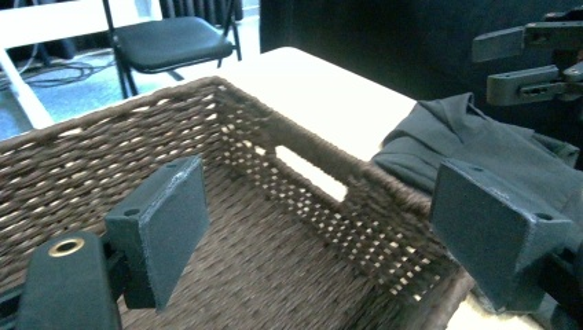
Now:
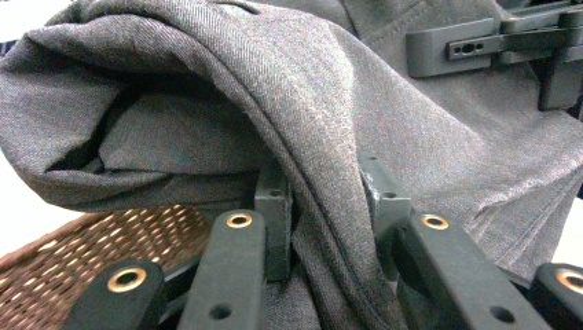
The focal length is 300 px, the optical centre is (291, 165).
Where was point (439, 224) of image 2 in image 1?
out of view
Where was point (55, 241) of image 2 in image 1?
[80, 129]
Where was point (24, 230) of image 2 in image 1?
hidden
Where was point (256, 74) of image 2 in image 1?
out of view
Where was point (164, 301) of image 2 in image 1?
on the gripper
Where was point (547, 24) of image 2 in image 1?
out of view
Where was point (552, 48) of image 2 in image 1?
out of view
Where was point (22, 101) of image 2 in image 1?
out of view
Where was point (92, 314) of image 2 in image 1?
on the gripper
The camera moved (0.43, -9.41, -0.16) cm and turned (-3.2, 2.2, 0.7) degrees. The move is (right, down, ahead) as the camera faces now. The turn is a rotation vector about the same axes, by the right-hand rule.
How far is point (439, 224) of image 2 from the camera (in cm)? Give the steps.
Match in image 1: out of view, so can't triangulate
Estimated depth ≈ 7.2 cm
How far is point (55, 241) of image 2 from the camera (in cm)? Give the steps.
Match in image 1: (80, 129)
Lens distortion: small
Corrected for the turn = (80, 129) rotated by (3.2, -2.2, -0.7) degrees = (60, 113)
Parallax in y = 113 − 241 = -128 px
Pixels from centre = 113 − 165 = -52 px
Depth = (focal length × move down − pixels from centre × move ahead) ÷ parallax = (300 × (-9.41) − (-52) × (-0.16)) ÷ (-128) = (-2823 − 8.32) ÷ (-128) = -2831.32 ÷ (-128) = 22.1 cm
